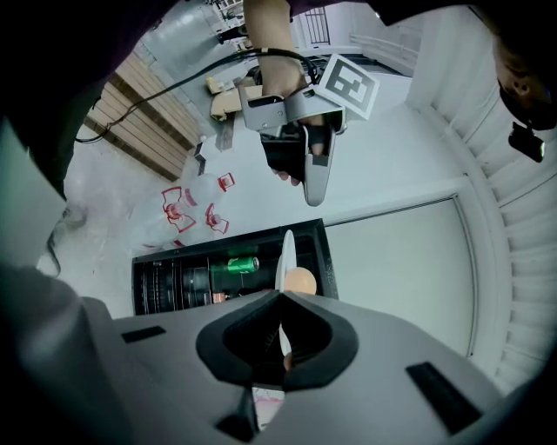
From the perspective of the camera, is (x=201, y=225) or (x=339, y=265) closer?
(x=201, y=225)

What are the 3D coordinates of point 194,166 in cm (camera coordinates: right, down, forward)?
(-96.6, -64.3, 123.9)

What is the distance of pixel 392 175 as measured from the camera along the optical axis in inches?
29.16

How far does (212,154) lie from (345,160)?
53.37 inches

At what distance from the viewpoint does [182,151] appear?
3.202ft

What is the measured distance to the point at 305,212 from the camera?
839mm

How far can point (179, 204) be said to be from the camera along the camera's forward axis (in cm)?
49.7

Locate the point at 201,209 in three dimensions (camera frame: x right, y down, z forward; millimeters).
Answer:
(-480, -90, 716)

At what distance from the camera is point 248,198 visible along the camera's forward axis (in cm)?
99.6

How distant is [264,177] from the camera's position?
1.017 meters

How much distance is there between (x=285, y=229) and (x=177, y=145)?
4.437 ft

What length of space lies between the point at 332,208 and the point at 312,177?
694 millimetres

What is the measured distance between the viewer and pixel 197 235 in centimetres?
72.8

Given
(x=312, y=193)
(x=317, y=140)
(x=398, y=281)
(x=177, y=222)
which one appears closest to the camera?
(x=317, y=140)

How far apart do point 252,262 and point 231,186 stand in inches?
32.67

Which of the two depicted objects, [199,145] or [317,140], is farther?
[199,145]

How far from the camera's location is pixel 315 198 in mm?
180

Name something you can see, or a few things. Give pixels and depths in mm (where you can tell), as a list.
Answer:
- green can [243, 262]: 484 mm
- plate [286, 252]
- egg [302, 282]
